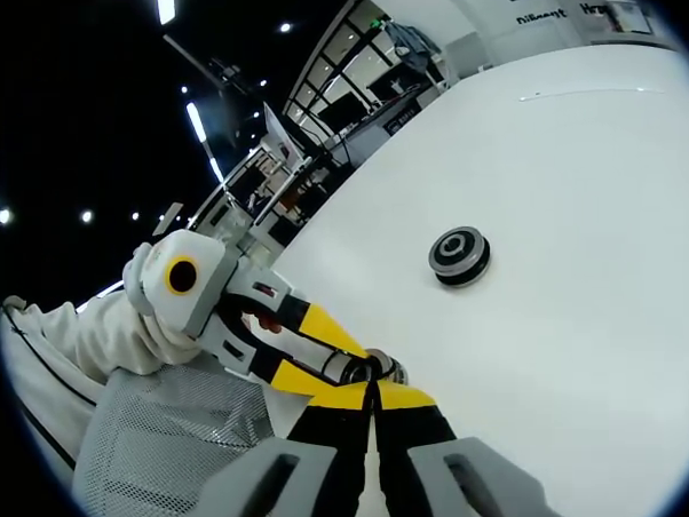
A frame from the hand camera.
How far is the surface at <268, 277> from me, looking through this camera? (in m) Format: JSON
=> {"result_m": 0.172}
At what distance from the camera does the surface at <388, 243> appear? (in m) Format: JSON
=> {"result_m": 0.254}
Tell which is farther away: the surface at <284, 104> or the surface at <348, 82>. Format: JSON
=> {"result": "surface at <284, 104>"}
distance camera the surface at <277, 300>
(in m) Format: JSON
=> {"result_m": 0.162}
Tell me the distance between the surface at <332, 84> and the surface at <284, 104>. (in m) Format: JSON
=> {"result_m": 1.299}
